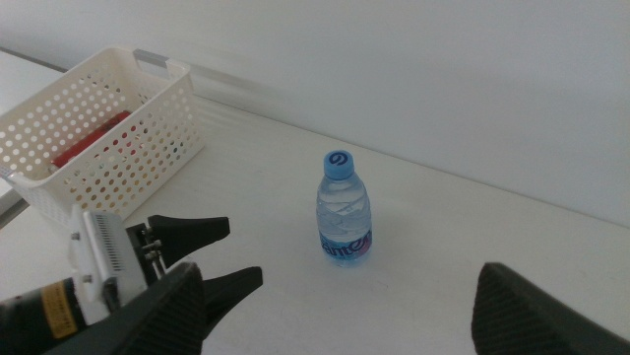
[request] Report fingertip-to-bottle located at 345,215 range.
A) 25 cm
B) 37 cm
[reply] B) 37 cm
